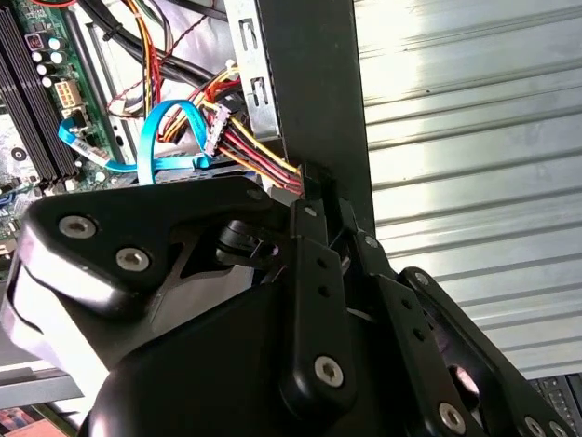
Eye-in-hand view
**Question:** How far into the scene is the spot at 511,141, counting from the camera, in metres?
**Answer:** 0.342 meters.

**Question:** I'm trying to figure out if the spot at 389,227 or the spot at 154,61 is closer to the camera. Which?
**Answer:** The spot at 154,61.

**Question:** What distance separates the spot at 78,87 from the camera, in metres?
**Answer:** 0.295 meters.

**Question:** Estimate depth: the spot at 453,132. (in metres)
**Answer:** 0.338 meters.

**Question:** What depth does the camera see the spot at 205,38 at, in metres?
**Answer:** 0.294 meters.

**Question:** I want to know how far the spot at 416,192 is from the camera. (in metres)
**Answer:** 0.363 meters.

